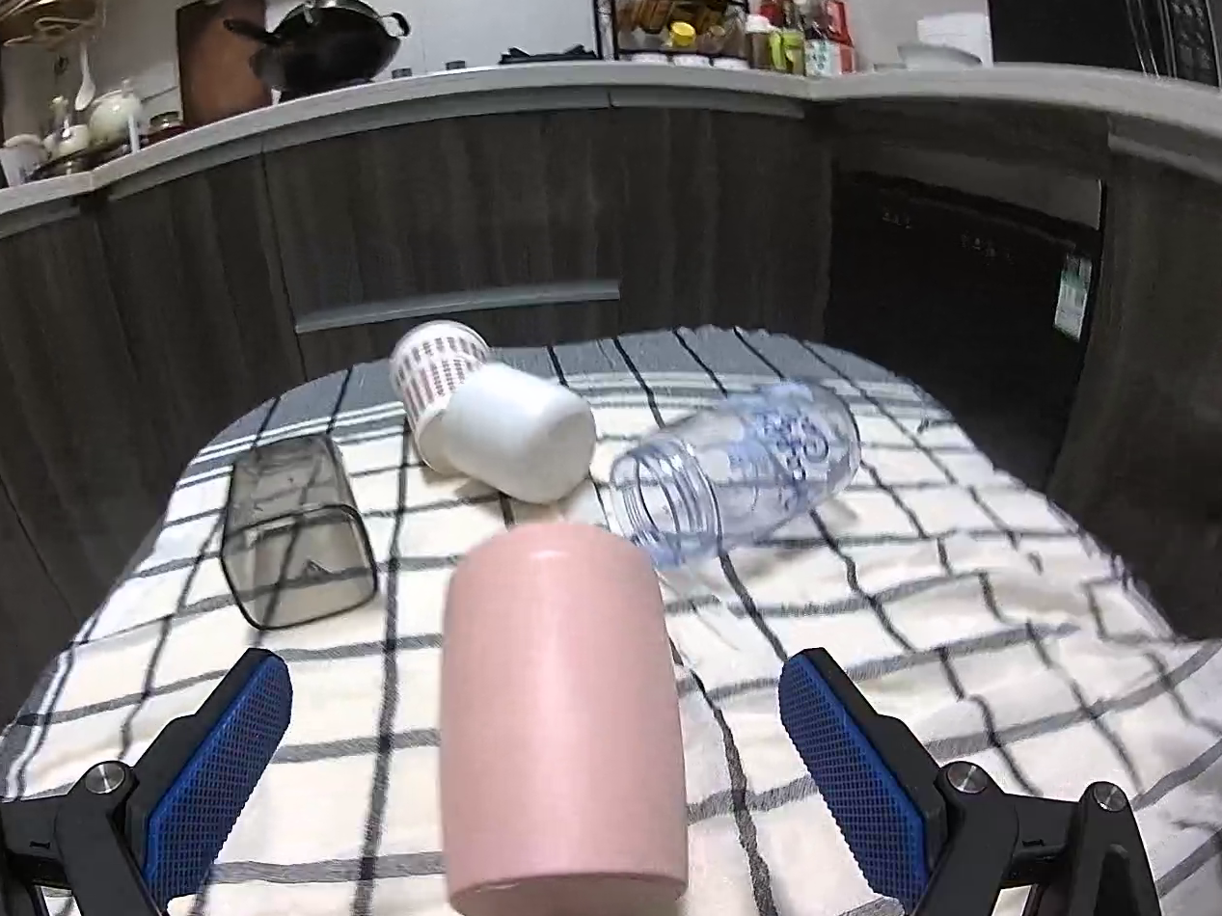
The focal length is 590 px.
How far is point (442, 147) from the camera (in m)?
0.86
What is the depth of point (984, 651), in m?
0.20
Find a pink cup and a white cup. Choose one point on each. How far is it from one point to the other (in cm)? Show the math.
Pink cup: at (560, 720), depth: about 12.9 cm
White cup: at (518, 433), depth: about 29.7 cm
Offset across the image: about 8.1 cm
Depth offset = 29.7 - 12.9 = 16.8 cm
Total distance = sqrt(offset across the image^2 + depth offset^2) = sqrt(8.1^2 + 16.8^2) = 18.7 cm
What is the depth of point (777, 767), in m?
0.17
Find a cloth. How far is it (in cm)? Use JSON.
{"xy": [967, 606], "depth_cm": 21.8}
